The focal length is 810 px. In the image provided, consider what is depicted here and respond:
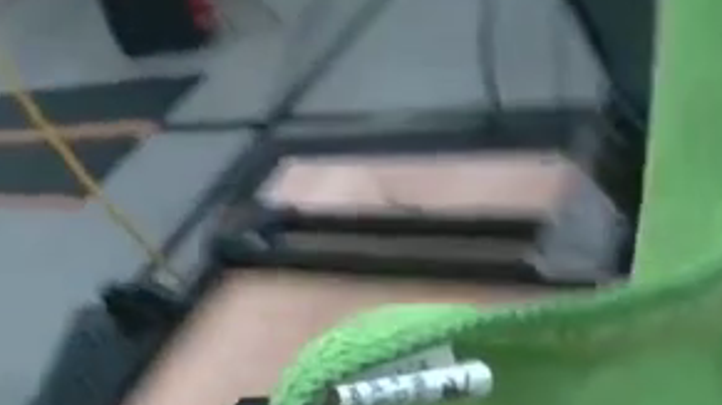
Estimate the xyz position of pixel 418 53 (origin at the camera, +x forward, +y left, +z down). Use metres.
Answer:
(3.266, -0.196, -0.560)

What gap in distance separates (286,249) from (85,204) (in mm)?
2537

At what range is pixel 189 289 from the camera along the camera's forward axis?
71.9cm

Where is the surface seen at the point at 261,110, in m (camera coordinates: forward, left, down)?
(3.217, 0.402, -0.358)

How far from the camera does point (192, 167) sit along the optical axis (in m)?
3.008

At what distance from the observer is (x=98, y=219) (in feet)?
9.663

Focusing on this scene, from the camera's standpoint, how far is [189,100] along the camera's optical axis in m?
3.509

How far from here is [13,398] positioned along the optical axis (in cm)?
218.3

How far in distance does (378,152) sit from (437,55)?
2.423 metres

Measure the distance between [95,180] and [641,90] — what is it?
287.4 centimetres

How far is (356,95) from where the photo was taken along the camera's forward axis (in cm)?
311.6

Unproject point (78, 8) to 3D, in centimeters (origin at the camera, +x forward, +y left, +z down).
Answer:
(480.6, 171.8, -118.0)

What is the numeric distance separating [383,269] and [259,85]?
2.829 meters

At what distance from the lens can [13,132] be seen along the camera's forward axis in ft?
12.629

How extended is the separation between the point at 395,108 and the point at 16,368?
5.122 feet

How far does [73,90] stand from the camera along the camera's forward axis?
12.961 ft

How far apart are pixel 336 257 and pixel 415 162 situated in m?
0.155

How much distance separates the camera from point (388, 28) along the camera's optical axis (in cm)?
355.5
